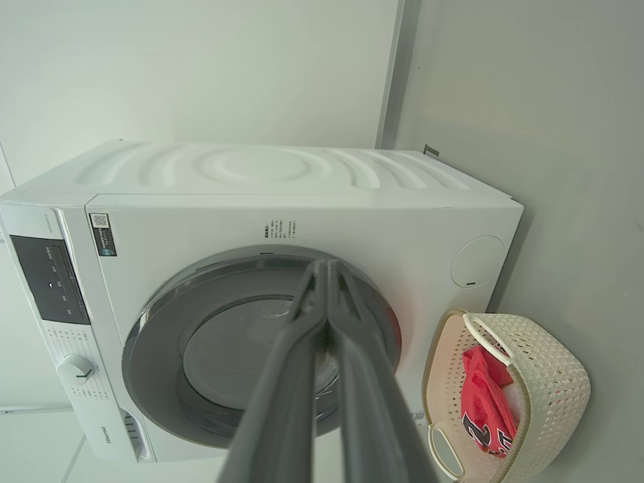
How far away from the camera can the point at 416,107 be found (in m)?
1.05

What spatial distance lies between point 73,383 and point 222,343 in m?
0.29

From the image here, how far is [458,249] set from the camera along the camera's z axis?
54.3 centimetres

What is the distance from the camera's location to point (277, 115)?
1036 mm

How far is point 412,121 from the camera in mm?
1089

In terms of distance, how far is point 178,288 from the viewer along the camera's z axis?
18.38 inches

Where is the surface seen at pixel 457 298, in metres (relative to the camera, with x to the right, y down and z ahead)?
(0.241, 0.101, 0.583)

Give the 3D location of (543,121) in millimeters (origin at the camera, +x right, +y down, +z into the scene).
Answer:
(382, -207, 581)

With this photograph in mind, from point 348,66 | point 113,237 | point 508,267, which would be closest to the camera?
point 113,237

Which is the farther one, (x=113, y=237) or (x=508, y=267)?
(x=508, y=267)

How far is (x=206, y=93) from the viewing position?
1.01m

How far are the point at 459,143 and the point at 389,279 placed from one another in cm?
46.3

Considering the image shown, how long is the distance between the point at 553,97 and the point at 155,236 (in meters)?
0.67

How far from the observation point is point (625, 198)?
1.420 ft

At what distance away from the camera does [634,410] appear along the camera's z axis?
0.39m

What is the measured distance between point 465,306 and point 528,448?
243 millimetres

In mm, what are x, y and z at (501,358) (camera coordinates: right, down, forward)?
(253, 165, 451)

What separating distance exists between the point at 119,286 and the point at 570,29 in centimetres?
81.4

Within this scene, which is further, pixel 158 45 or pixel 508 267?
pixel 158 45

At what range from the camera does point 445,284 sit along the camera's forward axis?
56.6 cm

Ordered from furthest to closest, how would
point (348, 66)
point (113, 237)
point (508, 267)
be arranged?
1. point (348, 66)
2. point (508, 267)
3. point (113, 237)

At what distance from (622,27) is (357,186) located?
419 millimetres

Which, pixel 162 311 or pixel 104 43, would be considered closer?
pixel 162 311
